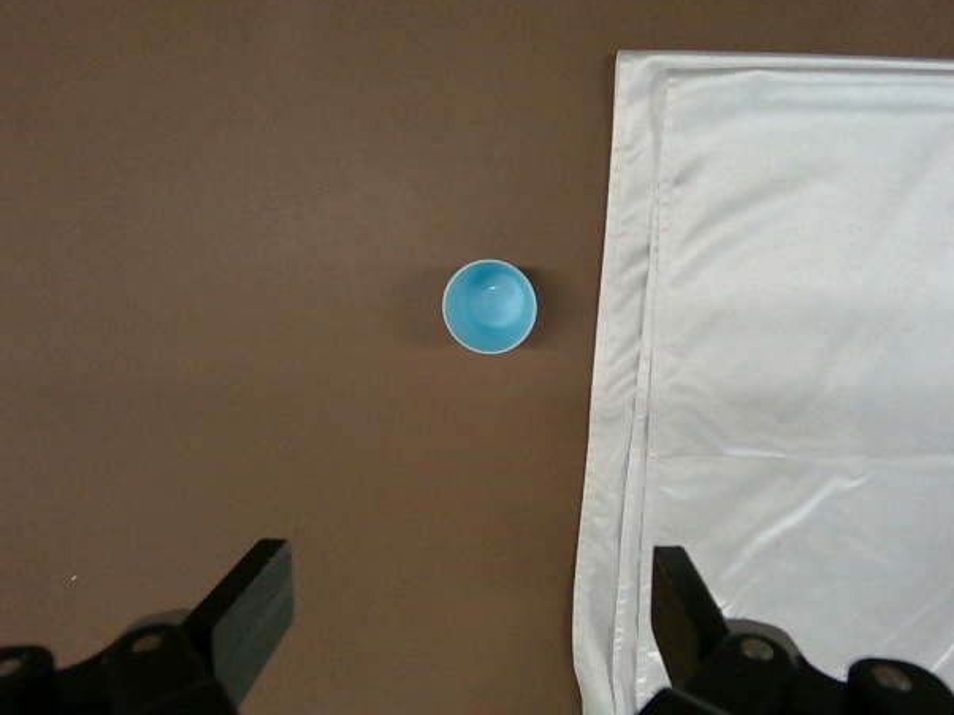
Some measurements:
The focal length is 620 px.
What is the projected distance from the fingertips to the blue cup near column 490, row 305 along the approach direction?
a. 21 centimeters
b. 42 centimeters
c. 5 centimeters
d. 11 centimeters
b. 42 centimeters
Up or down relative to the camera picture to get the arm pointing at the blue cup near column 490, row 305?
a. up
b. down
a. up
